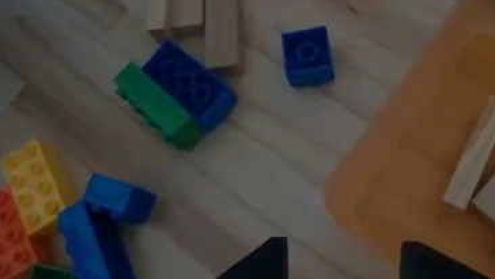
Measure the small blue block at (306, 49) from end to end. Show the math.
Real span ~ 3.7 cm
Endpoints: (303, 31), (312, 84)
Apparent span = sqrt((312 - 303)**2 + (84 - 31)**2) = 54 px
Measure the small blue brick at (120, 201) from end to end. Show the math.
Real span ~ 4.2 cm
Endpoints: (86, 188), (148, 212)
Apparent span = sqrt((148 - 86)**2 + (212 - 188)**2) = 66 px
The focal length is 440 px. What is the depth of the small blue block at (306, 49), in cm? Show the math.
Distance from the camera = focal length * real span / apparent span = 440 * 3.7 / 54 = 30.1 cm
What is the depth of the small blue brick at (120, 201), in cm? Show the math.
Distance from the camera = focal length * real span / apparent span = 440 * 4.2 / 66 = 28.0 cm
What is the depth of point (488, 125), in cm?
26.4
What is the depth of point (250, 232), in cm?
29.7
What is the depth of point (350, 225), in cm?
28.4
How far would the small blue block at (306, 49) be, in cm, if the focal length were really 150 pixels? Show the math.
Distance from the camera = focal length * real span / apparent span = 150 * 3.7 / 54 = 10.3 cm
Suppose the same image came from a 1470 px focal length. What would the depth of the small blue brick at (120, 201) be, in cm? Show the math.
Distance from the camera = focal length * real span / apparent span = 1470 * 4.2 / 66 = 93.5 cm
